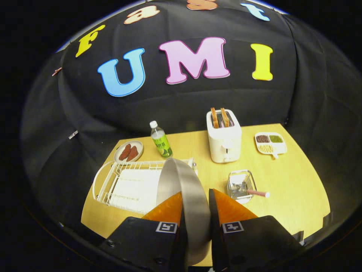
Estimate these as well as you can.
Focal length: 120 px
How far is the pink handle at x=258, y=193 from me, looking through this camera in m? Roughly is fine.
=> 0.23
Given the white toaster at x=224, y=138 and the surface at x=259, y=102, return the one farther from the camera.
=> surface at x=259, y=102
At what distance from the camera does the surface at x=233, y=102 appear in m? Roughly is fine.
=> 0.67
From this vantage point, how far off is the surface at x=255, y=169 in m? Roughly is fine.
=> 0.39
